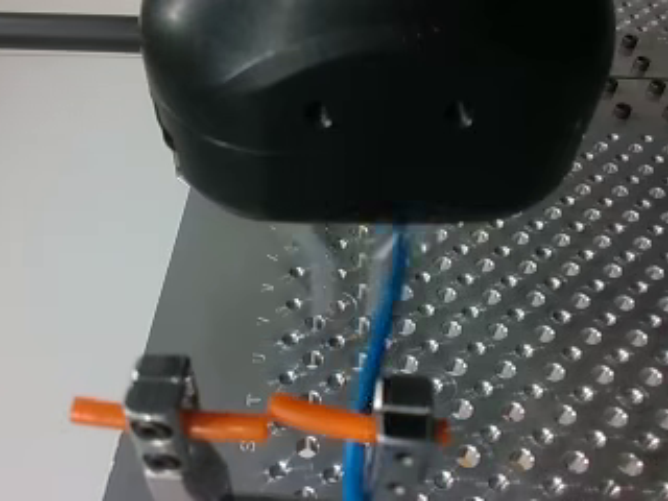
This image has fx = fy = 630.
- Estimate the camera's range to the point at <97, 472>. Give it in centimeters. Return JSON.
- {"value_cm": 23.3}
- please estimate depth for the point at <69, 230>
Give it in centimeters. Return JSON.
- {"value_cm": 33.3}
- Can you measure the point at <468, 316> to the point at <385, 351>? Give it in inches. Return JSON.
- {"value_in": 1.9}
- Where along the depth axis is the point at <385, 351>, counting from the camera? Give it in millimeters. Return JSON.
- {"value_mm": 270}
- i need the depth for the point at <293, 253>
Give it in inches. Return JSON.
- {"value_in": 12.3}
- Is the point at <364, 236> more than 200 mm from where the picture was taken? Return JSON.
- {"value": true}
